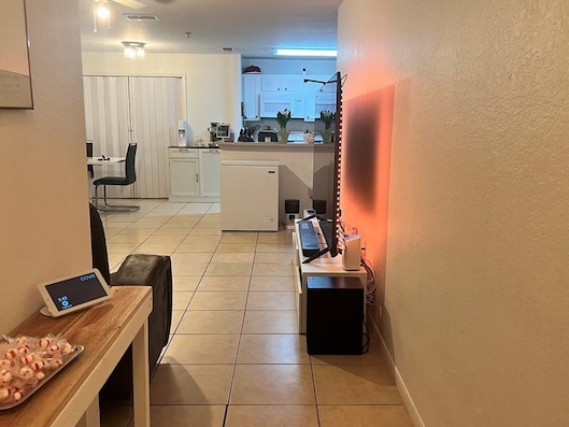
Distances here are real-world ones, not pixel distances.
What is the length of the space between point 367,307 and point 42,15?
243cm

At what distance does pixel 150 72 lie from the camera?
24.6 ft

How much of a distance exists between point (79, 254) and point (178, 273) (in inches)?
99.8

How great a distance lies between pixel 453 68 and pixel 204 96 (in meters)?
6.42

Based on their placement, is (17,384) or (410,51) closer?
(17,384)

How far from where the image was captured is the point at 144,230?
5645 mm

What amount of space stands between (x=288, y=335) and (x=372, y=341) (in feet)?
1.67

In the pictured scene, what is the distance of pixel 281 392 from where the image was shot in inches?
90.7

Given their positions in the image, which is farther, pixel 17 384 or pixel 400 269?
pixel 400 269

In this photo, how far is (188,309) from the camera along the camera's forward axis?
3.29m

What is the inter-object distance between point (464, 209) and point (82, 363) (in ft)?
3.79

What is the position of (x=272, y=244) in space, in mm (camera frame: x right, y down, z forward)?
(-125, 330, 5007)

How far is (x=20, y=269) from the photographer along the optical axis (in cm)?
124

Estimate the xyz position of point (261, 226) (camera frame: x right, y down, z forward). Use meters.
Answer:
(-0.27, 0.15, 5.54)

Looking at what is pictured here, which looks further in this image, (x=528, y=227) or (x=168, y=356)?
(x=168, y=356)

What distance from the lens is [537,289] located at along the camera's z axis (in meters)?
1.06

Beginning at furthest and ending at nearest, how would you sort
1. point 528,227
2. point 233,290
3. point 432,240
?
1. point 233,290
2. point 432,240
3. point 528,227

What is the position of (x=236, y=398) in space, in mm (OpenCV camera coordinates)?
(-229, 876, 2249)

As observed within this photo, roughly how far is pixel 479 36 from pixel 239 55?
6.46 m

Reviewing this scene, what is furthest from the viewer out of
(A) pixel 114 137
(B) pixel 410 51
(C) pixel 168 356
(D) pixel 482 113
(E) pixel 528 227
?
(A) pixel 114 137

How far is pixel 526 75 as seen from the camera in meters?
1.12

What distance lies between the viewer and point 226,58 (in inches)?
295

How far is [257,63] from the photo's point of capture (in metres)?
7.99
